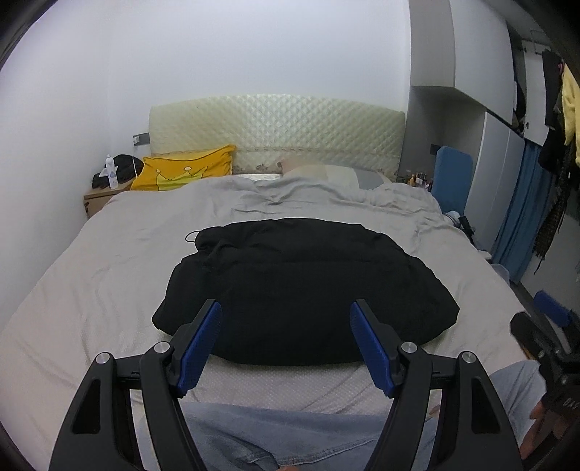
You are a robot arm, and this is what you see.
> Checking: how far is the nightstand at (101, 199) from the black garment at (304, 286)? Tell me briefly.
I get 142.8 centimetres.
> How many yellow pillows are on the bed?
One
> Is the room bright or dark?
The room is bright and evenly lit.
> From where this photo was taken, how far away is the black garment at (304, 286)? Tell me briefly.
33.4 centimetres, roughly.
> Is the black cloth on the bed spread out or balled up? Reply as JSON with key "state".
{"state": "spread out"}
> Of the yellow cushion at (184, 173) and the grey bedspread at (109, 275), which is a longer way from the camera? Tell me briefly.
The yellow cushion, I'd say.
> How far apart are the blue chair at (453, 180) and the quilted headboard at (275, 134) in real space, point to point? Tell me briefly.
Approximately 115.9 centimetres.
